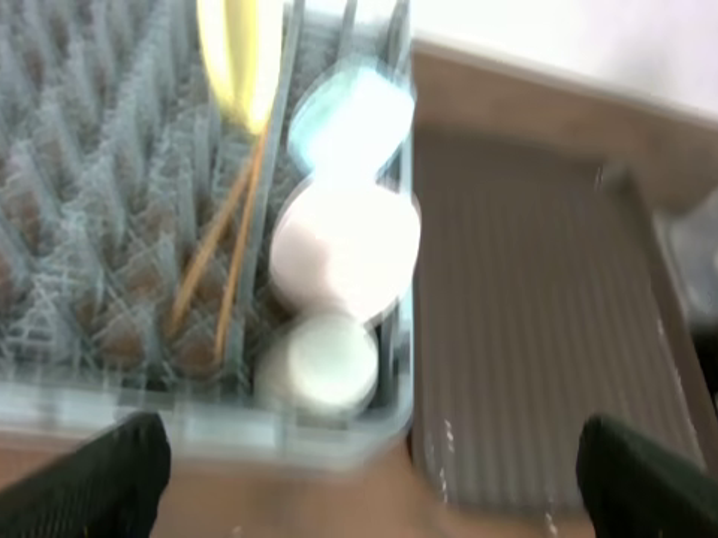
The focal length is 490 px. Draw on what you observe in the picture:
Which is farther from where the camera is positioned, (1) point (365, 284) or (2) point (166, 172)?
(2) point (166, 172)

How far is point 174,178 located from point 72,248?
0.332 ft

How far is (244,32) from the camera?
36.7cm

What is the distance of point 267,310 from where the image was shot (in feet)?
1.27

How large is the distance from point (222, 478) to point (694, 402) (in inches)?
16.99

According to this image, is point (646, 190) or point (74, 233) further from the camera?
point (646, 190)

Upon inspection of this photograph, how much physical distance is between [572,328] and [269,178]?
322 mm

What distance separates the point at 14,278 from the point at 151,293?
0.09m

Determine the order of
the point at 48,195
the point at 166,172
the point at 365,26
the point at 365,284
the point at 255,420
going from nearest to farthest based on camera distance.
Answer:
the point at 255,420, the point at 365,284, the point at 48,195, the point at 166,172, the point at 365,26

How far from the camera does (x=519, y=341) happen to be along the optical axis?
446mm

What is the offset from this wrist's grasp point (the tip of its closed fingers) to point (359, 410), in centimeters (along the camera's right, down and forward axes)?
(0.0, 5.2, 20.0)

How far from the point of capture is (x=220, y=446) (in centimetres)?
28.6

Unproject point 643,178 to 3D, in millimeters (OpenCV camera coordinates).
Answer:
(365, -116, 612)

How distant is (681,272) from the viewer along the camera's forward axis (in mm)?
539

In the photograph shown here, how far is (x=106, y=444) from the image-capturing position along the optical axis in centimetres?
8.1

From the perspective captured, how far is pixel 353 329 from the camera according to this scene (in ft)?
0.99

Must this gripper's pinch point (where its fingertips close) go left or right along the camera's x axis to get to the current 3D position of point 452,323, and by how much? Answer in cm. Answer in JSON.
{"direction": "right", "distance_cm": 8.4}

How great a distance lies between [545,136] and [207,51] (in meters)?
0.43

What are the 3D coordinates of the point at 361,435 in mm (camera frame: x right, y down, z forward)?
(1, 96, 280)

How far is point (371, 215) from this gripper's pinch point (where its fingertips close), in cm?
23.2

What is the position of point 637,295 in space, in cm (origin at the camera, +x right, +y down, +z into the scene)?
(29.7, 2.8, 50.9)

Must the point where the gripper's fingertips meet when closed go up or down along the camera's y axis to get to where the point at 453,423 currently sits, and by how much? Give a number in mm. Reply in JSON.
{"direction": "down", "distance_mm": 92}

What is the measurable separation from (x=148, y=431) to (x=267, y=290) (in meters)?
0.30

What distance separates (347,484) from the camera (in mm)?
354

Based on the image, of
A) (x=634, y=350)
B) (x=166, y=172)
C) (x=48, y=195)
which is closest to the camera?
(x=48, y=195)

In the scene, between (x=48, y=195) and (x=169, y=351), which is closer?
(x=169, y=351)

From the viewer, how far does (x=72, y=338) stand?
343 millimetres
